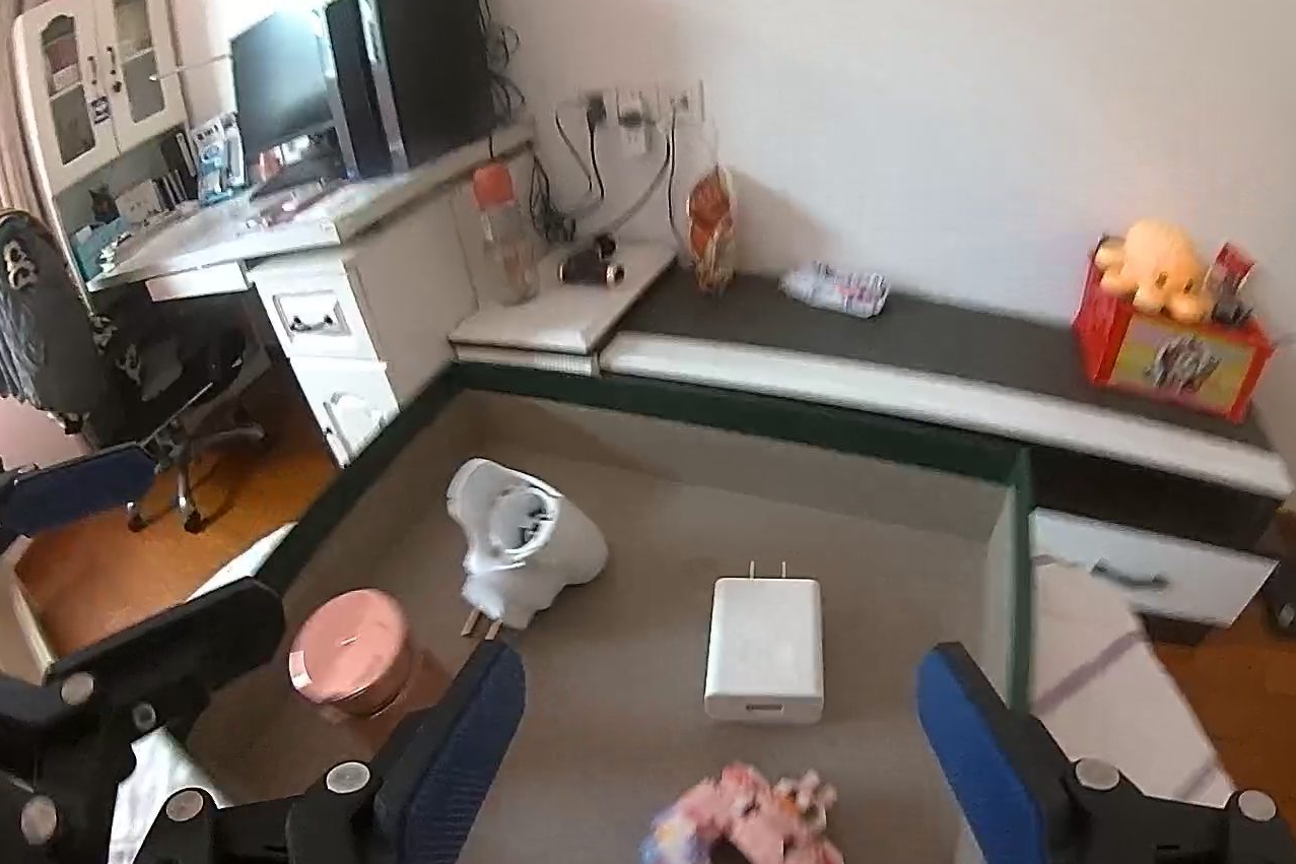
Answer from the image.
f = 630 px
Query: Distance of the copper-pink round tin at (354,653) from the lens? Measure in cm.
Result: I'd estimate 17.8cm.
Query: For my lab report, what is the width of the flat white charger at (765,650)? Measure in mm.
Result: Around 40mm, I'd say.
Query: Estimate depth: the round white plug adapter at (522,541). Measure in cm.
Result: 23.6cm from the camera.
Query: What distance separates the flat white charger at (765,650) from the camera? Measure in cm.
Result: It's about 21.1cm away.
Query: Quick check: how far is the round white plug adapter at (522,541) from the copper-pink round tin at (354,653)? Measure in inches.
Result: That's roughly 3.2in.
